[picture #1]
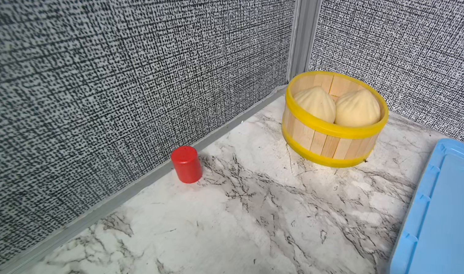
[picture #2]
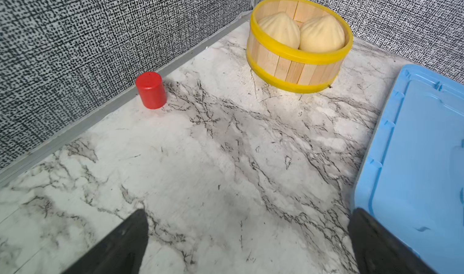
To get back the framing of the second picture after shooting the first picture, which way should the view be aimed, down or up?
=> Down
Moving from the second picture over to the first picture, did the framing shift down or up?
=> Up
